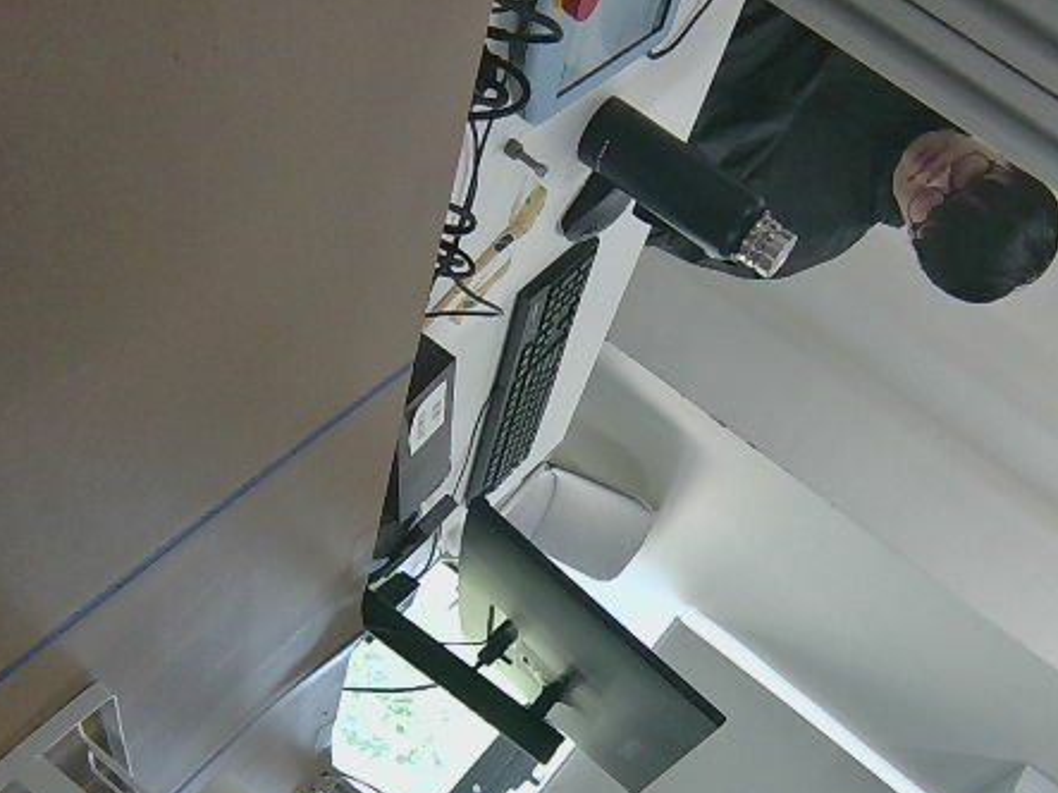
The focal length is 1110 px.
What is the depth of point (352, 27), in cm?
49.1
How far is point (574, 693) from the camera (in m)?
1.245
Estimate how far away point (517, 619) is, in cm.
119.2
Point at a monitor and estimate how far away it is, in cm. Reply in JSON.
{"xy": [576, 662], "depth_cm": 115.4}
